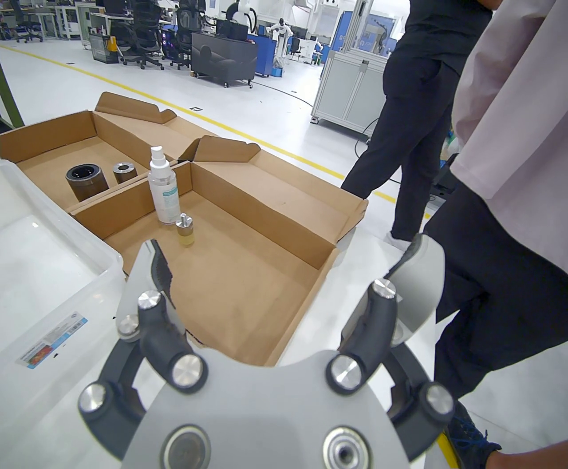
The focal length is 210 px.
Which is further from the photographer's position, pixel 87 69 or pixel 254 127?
pixel 87 69

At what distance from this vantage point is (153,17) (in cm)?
307.4

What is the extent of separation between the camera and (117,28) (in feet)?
9.975

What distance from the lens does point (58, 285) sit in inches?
11.00

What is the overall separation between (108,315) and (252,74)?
4467mm

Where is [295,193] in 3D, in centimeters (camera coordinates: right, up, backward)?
(4.2, 7.9, -50.0)

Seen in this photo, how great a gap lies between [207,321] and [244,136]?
82.98 inches

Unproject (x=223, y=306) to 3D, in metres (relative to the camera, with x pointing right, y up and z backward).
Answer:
(-0.077, -0.113, -0.304)

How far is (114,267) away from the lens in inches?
8.46

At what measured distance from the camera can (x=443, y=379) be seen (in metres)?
0.448

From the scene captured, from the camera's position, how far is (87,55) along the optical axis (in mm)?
3370

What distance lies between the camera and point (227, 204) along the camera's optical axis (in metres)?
0.427

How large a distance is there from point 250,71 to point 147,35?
5.428 feet

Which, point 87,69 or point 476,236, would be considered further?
point 87,69

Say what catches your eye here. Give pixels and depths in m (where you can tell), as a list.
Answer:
- dark metal sleeve [85,181]: 0.329 m
- smaller metal cylinder [125,173]: 0.383 m
- clear spray bottle [162,187]
- clear plastic bin [45,267]

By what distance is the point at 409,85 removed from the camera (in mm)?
674

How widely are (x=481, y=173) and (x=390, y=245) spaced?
0.749ft

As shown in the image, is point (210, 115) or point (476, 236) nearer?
point (476, 236)
